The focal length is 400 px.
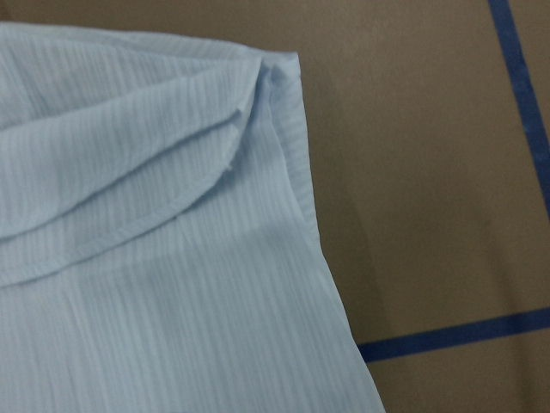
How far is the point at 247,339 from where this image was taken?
203 mm

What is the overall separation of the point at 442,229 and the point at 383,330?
60 mm

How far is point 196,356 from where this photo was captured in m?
0.21

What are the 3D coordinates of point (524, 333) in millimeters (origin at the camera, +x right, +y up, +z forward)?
(123, -63, 196)

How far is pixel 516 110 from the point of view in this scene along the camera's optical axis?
0.20 metres

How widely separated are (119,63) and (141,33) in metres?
0.02

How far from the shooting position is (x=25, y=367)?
21.6cm

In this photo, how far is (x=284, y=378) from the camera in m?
0.20

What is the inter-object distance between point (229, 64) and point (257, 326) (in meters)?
0.14

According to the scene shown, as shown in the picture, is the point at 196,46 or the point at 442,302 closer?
the point at 442,302

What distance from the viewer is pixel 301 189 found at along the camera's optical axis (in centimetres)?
19.7

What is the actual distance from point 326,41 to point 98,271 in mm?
177

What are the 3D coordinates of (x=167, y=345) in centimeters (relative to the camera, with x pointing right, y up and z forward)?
(-5.7, -7.4, 20.9)

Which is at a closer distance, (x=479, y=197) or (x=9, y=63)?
(x=479, y=197)

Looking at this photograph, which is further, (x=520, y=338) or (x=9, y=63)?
(x=9, y=63)

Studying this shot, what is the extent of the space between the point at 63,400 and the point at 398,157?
0.722ft

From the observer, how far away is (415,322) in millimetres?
201

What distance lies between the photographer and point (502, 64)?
0.21 metres

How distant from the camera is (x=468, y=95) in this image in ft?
0.68

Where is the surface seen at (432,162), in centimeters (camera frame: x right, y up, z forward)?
(8.1, 2.2, 20.7)

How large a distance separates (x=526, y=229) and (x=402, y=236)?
0.06m
